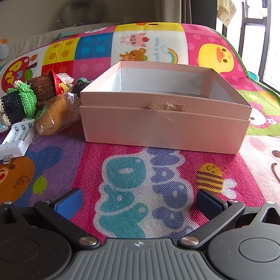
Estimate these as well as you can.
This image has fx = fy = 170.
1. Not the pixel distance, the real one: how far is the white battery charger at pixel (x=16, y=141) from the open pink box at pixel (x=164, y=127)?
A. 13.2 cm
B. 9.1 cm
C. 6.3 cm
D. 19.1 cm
D
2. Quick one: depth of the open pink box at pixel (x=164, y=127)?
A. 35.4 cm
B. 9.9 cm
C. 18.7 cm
C
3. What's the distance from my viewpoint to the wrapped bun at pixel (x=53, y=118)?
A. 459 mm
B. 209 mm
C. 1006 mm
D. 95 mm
B
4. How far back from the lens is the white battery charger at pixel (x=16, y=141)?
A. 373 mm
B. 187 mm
B
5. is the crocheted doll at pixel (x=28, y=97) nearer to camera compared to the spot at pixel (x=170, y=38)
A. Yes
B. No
A
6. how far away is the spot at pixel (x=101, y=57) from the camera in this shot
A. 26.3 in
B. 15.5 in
B
